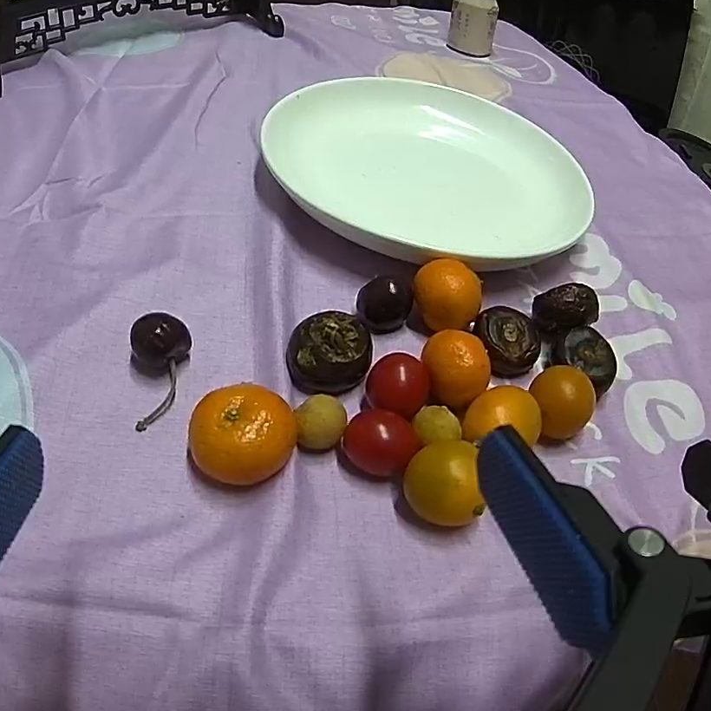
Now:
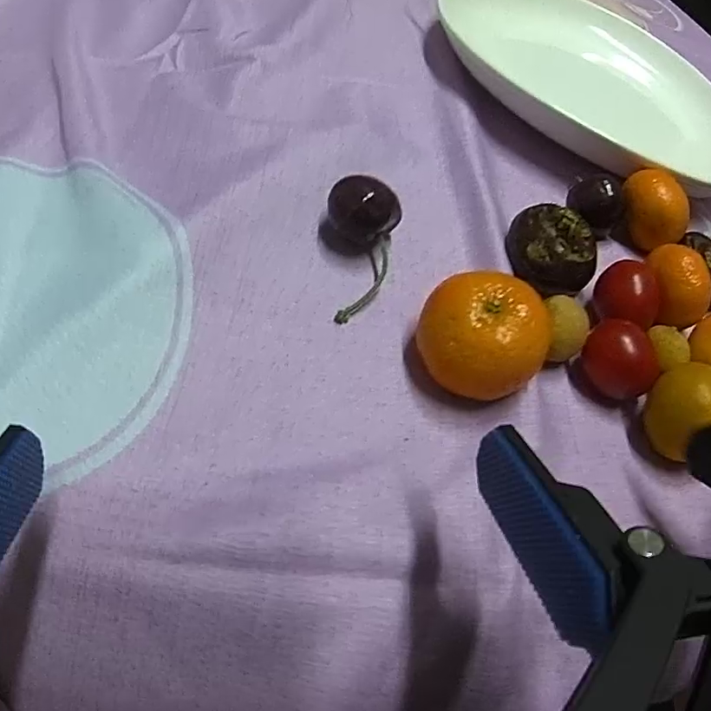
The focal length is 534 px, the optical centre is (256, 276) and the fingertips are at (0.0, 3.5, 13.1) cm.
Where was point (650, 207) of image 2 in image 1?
[434, 297]
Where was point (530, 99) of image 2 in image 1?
[326, 215]
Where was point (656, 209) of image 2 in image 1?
[440, 298]
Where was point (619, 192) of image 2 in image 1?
[406, 287]
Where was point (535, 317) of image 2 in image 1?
[272, 420]
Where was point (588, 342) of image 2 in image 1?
[346, 430]
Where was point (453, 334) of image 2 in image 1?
[202, 438]
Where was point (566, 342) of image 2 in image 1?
[319, 434]
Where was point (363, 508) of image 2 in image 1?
[138, 565]
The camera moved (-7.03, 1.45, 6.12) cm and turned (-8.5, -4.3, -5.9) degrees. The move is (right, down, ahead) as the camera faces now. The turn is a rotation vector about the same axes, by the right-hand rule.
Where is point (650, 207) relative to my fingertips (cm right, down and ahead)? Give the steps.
Same point in image 1: (434, 297)
Lens distortion: too large to triangulate
Estimated depth ≈ 19.6 cm
Right of the camera ≈ 18.2 cm
Down from the camera ≈ -3.2 cm
Offset = (right, down, depth) - fingertips = (18.2, -3.2, 19.6) - (0.0, 3.5, 13.1) = (18.2, -6.7, 6.5) cm
Between the fingers? no
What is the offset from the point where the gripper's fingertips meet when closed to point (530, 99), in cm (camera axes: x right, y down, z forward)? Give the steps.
Same point in image 1: (326, 215)
Lens distortion: too large to triangulate
Estimated depth ≈ 23.5 cm
Right of the camera ≈ 13.9 cm
Down from the camera ≈ -9.0 cm
Offset = (right, down, depth) - fingertips = (13.9, -9.0, 23.5) - (0.0, 3.5, 13.1) = (13.9, -12.5, 10.4) cm
Between the fingers? no
